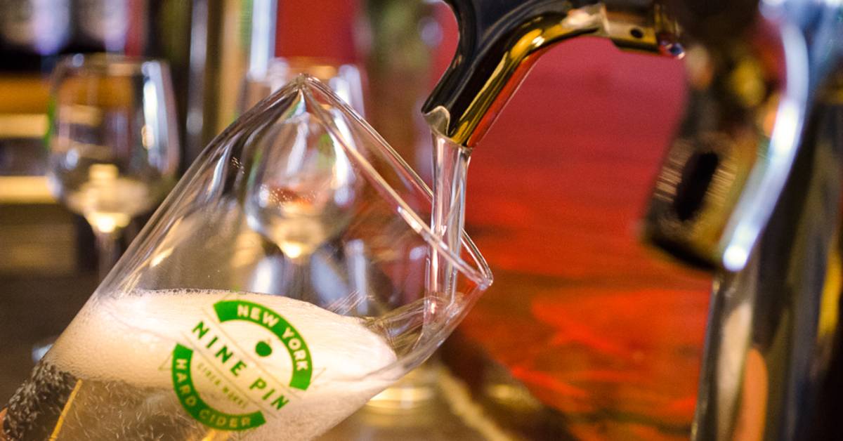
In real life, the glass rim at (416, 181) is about 75 millimetres long.
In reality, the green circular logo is 34 millimetres wide.
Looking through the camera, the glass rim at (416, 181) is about 433 millimetres away.
